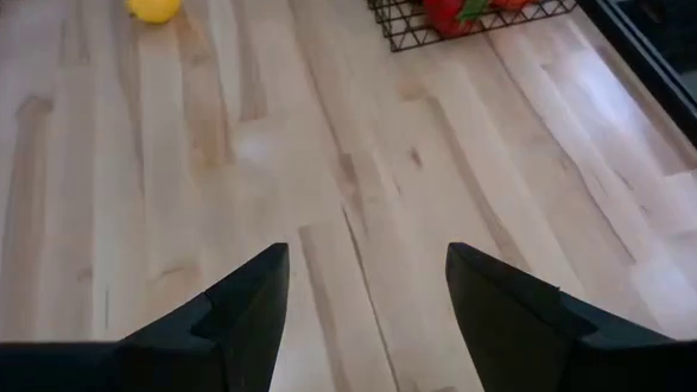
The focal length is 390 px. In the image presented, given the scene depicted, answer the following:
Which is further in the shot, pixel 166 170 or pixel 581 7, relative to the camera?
pixel 581 7

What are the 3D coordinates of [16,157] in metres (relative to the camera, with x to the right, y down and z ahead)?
(-0.327, -0.038, 0.372)

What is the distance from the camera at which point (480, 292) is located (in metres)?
0.087

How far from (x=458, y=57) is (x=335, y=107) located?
157mm

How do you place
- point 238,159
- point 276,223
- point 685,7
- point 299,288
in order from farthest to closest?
point 685,7 > point 238,159 > point 276,223 > point 299,288

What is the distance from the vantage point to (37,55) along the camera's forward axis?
0.435 m

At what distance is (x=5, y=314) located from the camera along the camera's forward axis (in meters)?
0.305

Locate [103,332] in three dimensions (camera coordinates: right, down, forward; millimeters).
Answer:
(-194, 108, 300)

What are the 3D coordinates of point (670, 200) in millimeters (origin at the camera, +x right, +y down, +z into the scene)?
(301, 4, 364)

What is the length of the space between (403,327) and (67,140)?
1.217 ft

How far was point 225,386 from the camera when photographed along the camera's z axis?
0.199 ft

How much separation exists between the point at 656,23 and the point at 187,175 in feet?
5.253

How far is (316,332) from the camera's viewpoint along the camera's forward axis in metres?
0.304

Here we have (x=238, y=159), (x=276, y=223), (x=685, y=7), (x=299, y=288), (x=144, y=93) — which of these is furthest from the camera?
(x=685, y=7)

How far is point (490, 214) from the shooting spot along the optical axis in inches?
13.92

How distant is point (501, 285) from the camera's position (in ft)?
0.260

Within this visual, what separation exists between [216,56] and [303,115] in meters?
0.133

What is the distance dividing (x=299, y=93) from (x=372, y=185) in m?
0.134

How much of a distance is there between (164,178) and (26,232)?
0.125m

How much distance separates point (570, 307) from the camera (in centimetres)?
7.0

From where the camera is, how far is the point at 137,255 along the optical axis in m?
0.329

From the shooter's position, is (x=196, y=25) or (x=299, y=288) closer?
(x=299, y=288)

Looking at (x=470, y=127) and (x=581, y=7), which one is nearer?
(x=470, y=127)
